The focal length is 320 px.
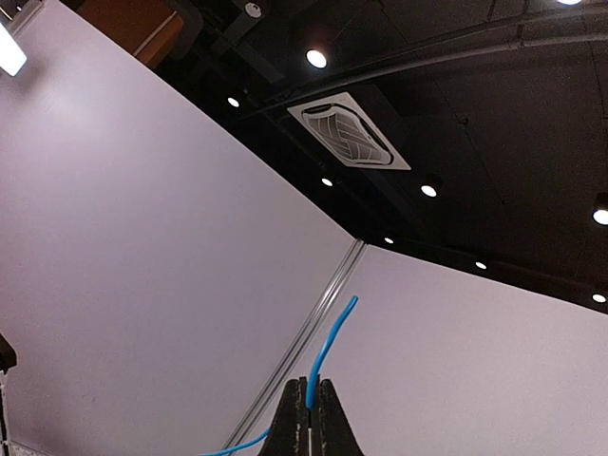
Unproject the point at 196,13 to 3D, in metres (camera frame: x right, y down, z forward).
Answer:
(-0.893, -1.736, 2.159)

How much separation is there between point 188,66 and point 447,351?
3772mm

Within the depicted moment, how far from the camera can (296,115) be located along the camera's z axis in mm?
2959

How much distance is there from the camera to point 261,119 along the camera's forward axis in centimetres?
363.9

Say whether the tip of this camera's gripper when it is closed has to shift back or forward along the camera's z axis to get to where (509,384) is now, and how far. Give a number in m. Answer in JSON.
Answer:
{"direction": "forward", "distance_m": 0.370}

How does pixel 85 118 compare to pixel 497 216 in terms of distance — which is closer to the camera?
pixel 85 118

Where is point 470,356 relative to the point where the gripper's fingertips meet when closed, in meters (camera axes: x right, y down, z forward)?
(0.328, 0.208, 0.457)

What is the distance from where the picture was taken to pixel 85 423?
585 millimetres

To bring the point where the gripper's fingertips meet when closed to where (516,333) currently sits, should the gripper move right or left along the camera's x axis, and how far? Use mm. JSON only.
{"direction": "right", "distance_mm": 403}

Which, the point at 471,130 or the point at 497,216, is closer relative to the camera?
the point at 471,130

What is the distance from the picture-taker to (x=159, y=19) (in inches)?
80.53

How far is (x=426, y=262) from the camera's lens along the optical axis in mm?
754

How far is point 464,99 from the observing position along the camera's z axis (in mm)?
2156

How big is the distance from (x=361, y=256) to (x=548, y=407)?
2.092ft

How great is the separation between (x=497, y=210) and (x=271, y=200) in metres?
3.042

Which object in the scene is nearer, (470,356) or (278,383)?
(470,356)

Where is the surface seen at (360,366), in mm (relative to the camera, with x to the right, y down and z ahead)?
(133, 339, 725)

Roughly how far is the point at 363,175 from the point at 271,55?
5.790 ft

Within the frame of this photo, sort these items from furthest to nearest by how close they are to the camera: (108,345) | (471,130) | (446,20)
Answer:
(471,130)
(446,20)
(108,345)

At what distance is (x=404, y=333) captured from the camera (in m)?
0.691

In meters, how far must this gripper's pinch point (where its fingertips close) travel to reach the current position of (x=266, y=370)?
0.854

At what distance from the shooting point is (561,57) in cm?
134.5

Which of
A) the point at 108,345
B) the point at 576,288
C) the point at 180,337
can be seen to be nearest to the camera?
the point at 108,345

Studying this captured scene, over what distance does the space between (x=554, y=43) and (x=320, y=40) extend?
6.049ft

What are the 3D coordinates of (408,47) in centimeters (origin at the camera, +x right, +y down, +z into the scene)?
(72.3, -124.4, 194.3)

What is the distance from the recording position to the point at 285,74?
2905 millimetres

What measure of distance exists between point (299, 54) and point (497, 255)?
3195 mm
